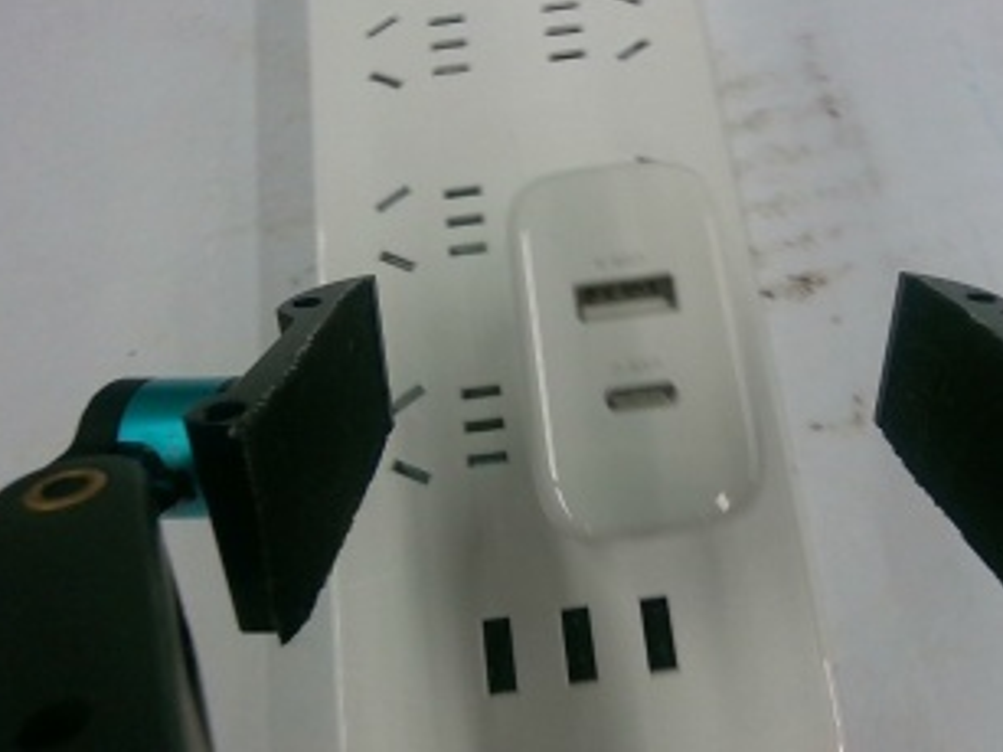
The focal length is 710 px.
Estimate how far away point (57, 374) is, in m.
0.168
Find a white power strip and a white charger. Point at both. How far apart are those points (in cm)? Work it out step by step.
White power strip: at (540, 116), depth ≈ 14.9 cm
White charger: at (638, 351), depth ≈ 13.6 cm
Difference in the image plane ≈ 5.3 cm
Depth difference = 14.9 - 13.6 = 1.3 cm
Straight-line distance = sqrt(difference in the image plane^2 + depth difference^2) = sqrt(5.3^2 + 1.3^2) = 5.5 cm
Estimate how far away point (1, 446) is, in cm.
16.4
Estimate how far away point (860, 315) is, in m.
0.169
